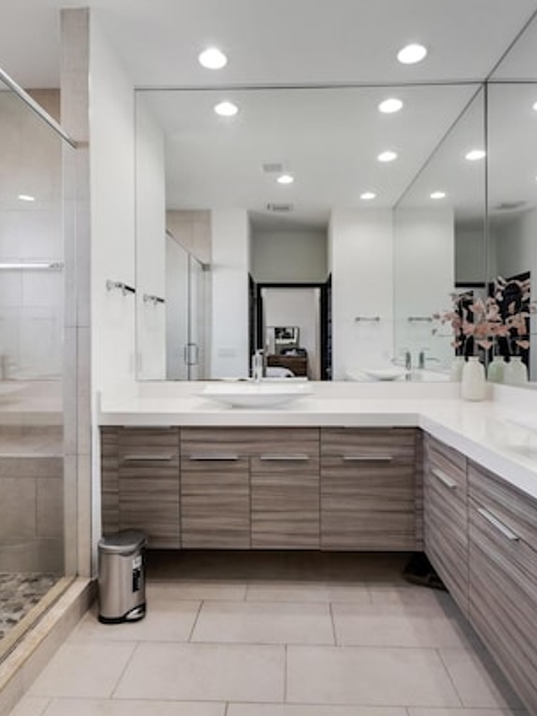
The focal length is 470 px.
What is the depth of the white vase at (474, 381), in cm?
253.5
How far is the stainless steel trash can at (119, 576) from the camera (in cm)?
196.1
